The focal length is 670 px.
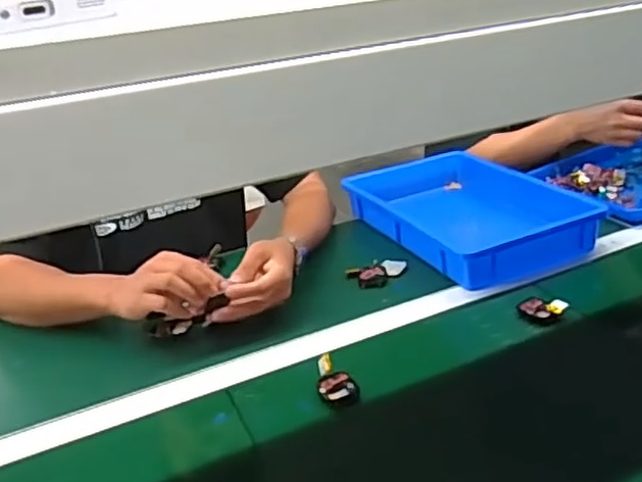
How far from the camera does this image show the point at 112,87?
0.689 ft

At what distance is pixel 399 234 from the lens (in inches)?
38.17

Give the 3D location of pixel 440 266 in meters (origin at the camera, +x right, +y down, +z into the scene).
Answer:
(0.159, 0.033, 0.887)

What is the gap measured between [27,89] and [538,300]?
692 millimetres

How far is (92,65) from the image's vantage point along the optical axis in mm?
206

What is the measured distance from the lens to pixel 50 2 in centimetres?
23.4

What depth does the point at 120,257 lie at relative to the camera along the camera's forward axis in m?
1.026

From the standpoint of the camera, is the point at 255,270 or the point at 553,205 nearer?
the point at 255,270

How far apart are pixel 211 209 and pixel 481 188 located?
0.450m

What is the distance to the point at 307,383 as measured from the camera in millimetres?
715

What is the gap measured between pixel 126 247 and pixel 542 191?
0.635 metres

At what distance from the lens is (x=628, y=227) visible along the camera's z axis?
965mm

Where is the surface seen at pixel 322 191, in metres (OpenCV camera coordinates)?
(0.003, -0.078, 1.049)

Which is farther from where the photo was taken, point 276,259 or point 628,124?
point 628,124

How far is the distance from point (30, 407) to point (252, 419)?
0.408m

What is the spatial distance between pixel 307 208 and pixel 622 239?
1.472 feet

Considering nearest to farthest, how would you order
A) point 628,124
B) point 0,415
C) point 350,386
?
1. point 350,386
2. point 0,415
3. point 628,124

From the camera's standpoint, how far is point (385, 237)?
101.3cm

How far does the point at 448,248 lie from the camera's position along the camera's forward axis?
33.79 inches

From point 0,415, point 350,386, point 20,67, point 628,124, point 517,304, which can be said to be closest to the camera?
point 20,67

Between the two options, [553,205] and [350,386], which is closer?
[350,386]

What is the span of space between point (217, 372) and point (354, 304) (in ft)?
0.660

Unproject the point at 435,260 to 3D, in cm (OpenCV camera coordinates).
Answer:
(15.4, 2.7, 89.7)
